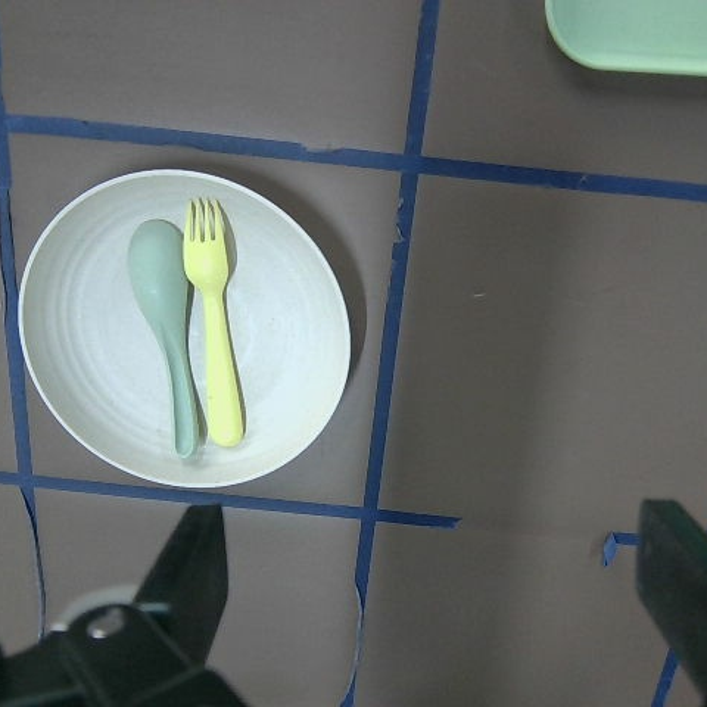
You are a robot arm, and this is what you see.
how much sideways and how much vertical for the gripper to target the grey-green spoon located at 156,276 Answer: 5.9 inches left and 1.2 inches up in the tool frame.
Should the TCP slide left or right to align with the fork located at 206,249? Answer: Pretty sure it's left.
Depth reading at the plate located at 95,361? Answer: 17.2 inches from the camera.
how far is the fork located at 206,249 off the gripper line vertically in the hand cam Answer: Move 1.8 inches up.
Quick one: lateral offset from the jaws to the plate located at 95,361? Answer: That's 7.8 inches left.
How far ahead, along the approach direction, is the grey-green spoon located at 156,276 from the gripper fingers? Answer: Close to 10.1 inches.
